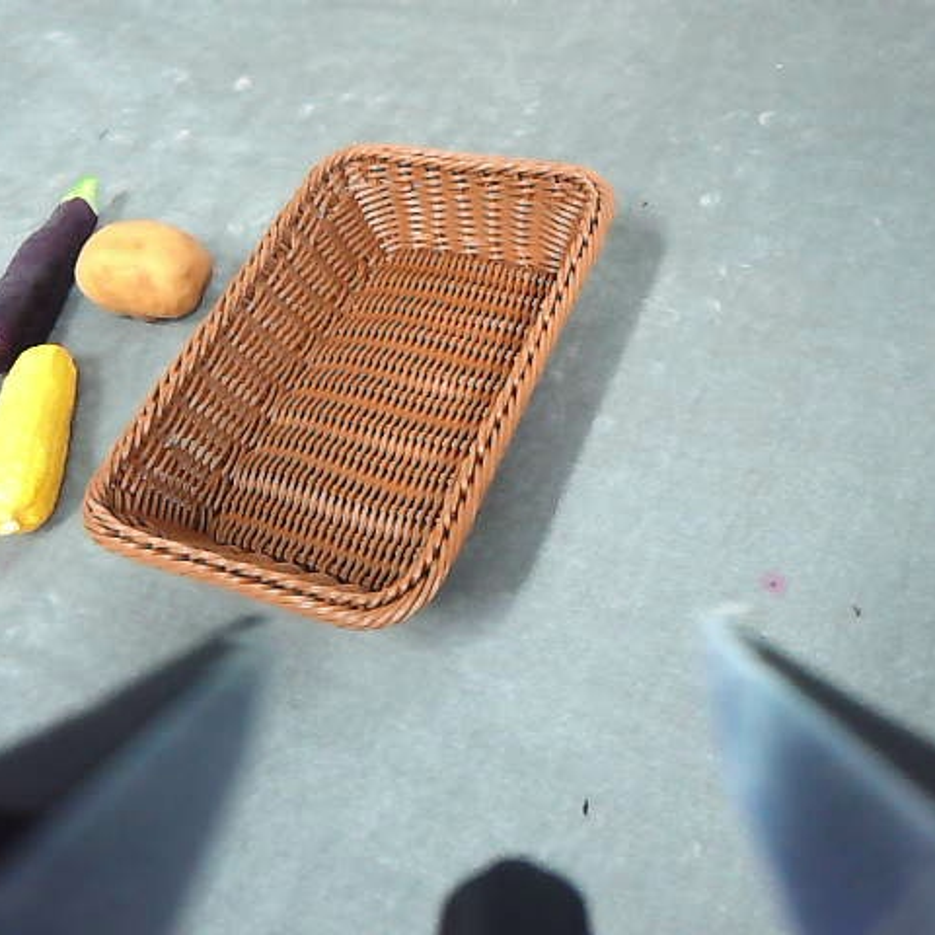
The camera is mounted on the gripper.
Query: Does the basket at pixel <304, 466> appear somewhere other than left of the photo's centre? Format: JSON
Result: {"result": "no"}
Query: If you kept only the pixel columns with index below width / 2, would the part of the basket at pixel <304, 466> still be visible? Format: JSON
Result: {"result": "yes"}
